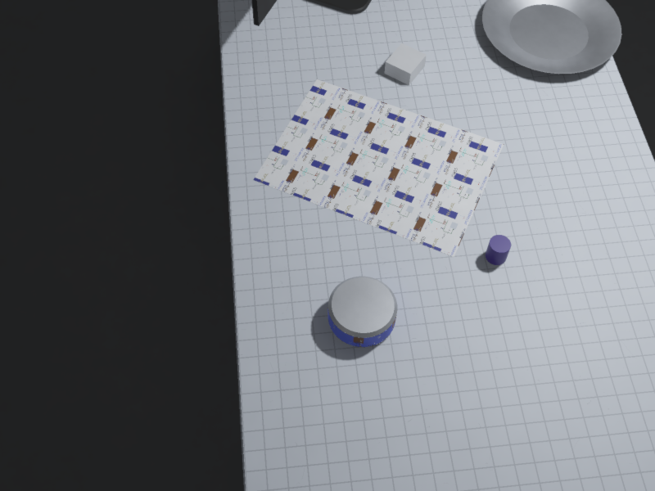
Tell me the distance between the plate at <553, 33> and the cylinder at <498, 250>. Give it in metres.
about 0.45 m

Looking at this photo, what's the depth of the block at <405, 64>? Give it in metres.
about 1.25 m

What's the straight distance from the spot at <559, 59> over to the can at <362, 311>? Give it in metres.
about 0.56 m

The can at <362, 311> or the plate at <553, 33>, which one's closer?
the can

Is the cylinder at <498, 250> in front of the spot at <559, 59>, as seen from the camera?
yes

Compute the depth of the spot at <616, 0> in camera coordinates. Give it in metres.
about 2.59 m

